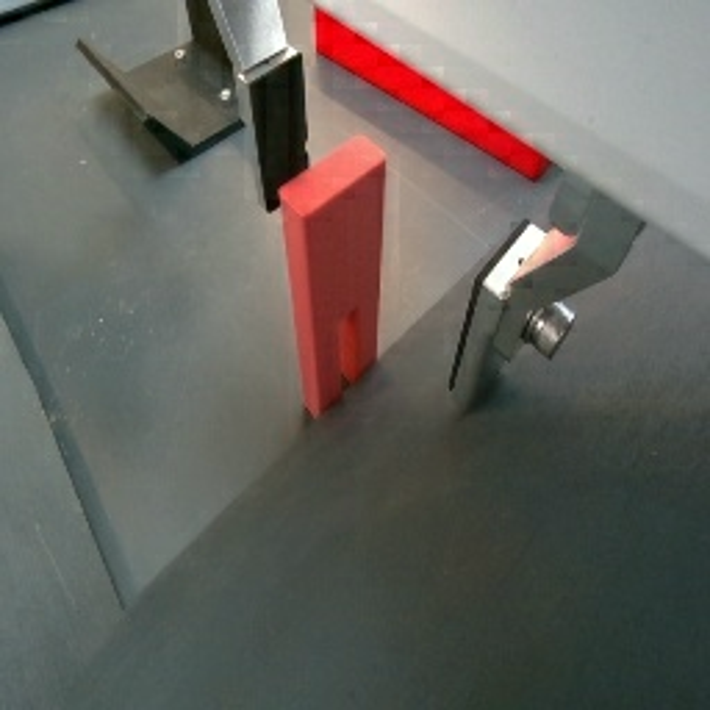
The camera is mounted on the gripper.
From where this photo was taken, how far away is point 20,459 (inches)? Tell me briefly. 7.5 inches from the camera.
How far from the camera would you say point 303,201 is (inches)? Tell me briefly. Close to 5.8 inches.
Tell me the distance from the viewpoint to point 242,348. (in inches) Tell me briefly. Point 242,348 sits about 9.7 inches away.
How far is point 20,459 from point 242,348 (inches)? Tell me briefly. Just about 4.3 inches.
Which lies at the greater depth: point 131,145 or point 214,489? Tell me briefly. Farther: point 131,145
